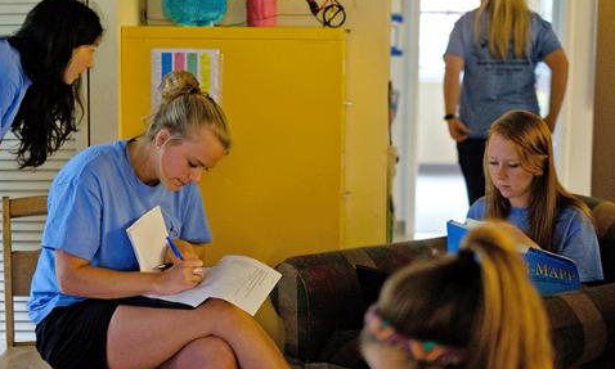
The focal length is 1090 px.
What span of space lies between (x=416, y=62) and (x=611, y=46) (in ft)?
4.64

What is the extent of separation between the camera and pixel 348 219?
3954 millimetres

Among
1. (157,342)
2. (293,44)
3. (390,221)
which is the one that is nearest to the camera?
(157,342)

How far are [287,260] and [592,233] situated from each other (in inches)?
31.7

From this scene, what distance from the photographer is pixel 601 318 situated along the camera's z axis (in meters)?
2.44

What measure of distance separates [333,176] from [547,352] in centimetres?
225

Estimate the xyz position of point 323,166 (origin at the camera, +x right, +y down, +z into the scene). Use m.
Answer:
(0.05, -0.06, 3.56)

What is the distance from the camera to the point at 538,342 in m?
1.32

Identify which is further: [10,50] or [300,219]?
[300,219]

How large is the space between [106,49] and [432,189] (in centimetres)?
593

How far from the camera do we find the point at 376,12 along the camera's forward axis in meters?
3.89

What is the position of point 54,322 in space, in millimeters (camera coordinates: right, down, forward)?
(-591, 322, 2524)

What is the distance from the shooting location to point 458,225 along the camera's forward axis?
2.70m

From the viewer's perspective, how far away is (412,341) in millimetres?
1328

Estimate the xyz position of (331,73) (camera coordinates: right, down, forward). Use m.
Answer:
(0.08, -0.36, 3.53)

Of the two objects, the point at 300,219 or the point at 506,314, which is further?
the point at 300,219

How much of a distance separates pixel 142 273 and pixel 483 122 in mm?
1960

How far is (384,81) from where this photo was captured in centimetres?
397

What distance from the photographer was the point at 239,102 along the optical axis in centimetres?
353

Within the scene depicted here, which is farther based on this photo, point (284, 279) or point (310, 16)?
point (310, 16)

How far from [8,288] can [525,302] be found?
6.33ft

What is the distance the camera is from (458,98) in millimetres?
4235

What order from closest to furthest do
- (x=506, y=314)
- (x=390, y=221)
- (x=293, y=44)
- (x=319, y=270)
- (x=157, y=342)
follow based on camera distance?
(x=506, y=314) → (x=157, y=342) → (x=319, y=270) → (x=293, y=44) → (x=390, y=221)
